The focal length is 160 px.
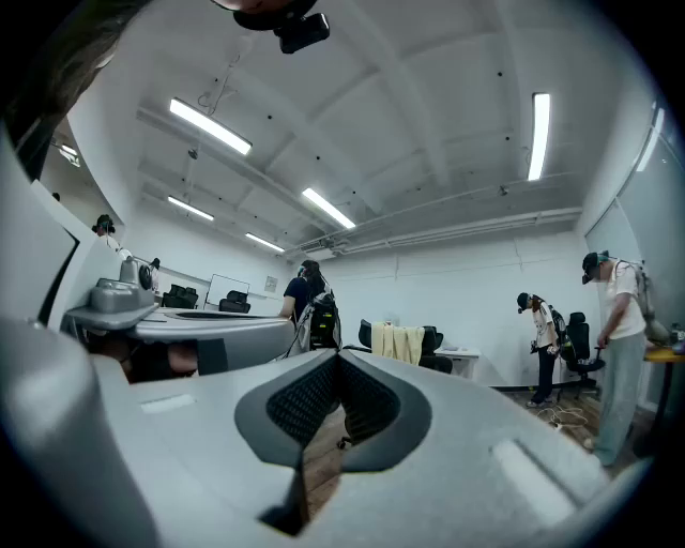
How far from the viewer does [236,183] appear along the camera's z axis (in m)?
2.927

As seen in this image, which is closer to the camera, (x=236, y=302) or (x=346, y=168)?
(x=236, y=302)

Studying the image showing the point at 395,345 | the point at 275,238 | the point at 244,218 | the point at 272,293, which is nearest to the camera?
the point at 395,345

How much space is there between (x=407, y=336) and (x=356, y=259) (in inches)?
149.64

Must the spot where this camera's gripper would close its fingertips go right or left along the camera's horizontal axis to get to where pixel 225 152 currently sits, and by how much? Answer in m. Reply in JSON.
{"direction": "left", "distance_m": 2.022}

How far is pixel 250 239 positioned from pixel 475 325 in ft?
19.550

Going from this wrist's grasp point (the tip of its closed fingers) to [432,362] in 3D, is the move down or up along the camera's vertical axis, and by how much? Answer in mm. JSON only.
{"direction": "down", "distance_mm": 316}

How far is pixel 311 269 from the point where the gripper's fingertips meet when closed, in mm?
1248

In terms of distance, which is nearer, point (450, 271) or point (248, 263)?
point (450, 271)

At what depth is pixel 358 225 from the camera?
305.0 cm

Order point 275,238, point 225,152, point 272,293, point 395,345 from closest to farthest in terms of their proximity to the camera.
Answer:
point 395,345 → point 225,152 → point 275,238 → point 272,293

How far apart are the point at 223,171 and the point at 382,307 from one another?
446.4 centimetres

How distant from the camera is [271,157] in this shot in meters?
2.516

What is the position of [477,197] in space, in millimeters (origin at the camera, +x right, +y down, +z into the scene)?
(2578, -1398, 2347)

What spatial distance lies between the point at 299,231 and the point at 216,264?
2.682 metres

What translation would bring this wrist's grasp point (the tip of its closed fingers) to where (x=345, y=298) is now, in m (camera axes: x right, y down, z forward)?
(0.113, 0.630, 4.004)

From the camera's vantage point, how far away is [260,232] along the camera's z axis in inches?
171.19

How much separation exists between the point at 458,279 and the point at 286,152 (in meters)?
3.798

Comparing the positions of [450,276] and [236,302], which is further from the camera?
[450,276]

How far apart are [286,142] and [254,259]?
12.417ft

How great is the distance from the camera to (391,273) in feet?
11.526

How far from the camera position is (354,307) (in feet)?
12.594

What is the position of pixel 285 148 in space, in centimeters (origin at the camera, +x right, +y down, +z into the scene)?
(-94.6, -209.4, 227.0)

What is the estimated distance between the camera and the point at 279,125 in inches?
76.45

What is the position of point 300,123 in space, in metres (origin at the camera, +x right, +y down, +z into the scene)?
(-0.622, -2.260, 1.915)

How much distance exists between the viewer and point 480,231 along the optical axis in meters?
2.224

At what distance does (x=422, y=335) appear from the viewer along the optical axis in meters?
0.512
